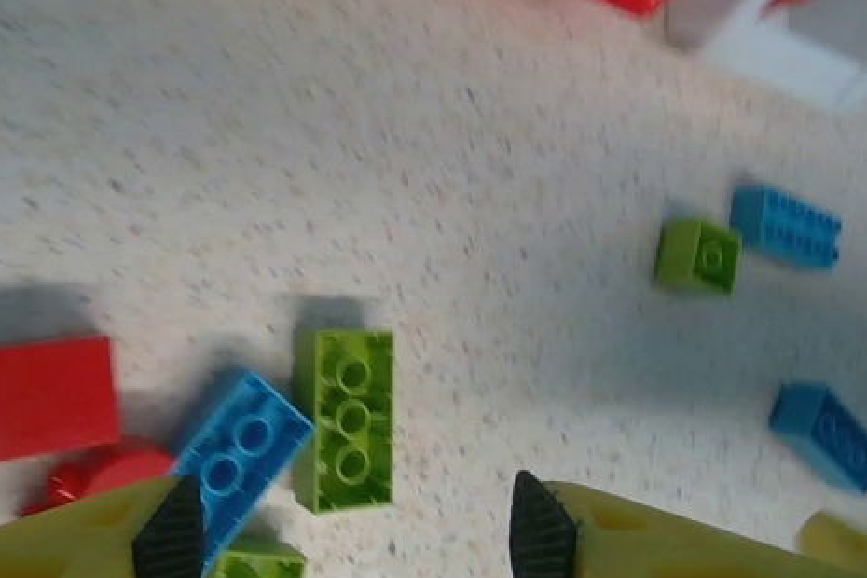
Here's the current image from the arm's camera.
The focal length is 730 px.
[request] As a shutter curtain closes across the frame starting from the right, which is hidden last, the green brick at [342, 364] or the blue brick at [810, 418]?
1: the green brick 2: the blue brick
[reply] 1
[request] If you extend the line from the blue brick at [810, 418] through the green brick at [342, 364] beyond the green brick at [342, 364], does it keep heading right or left horizontally?
1: left 2: right
[reply] 1
[request] Would the camera flash's light be weaker by the time it reached the blue brick at [810, 418] than at the green brick at [342, 364]?
1: yes 2: no
[reply] 1
[request] If both were the same real size, which would look bigger in the photo: the green brick at [342, 364] or the blue brick at [810, 418]?
1: the blue brick 2: the green brick
[reply] 2
